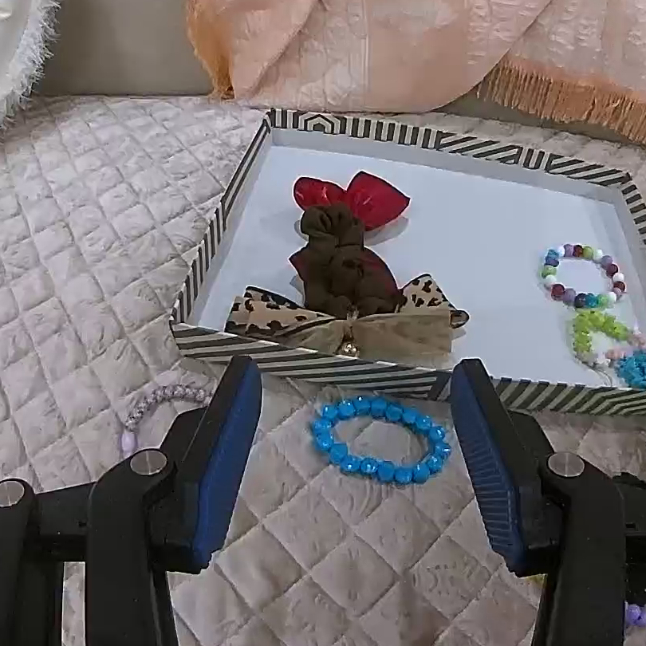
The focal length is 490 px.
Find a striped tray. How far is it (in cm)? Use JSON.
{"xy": [206, 344], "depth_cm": 25.8}
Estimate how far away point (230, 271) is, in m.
0.32
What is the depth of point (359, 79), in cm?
46.1
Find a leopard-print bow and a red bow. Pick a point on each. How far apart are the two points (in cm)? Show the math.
Leopard-print bow: pixel (415, 332), depth ≈ 27.4 cm
Red bow: pixel (375, 203), depth ≈ 34.7 cm
Offset in the image plane ≈ 8.3 cm
Depth offset = 34.7 - 27.4 = 7.3 cm
Straight-line distance = sqrt(offset in the image plane^2 + depth offset^2) = sqrt(8.3^2 + 7.3^2) = 11.1 cm
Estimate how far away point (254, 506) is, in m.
0.22
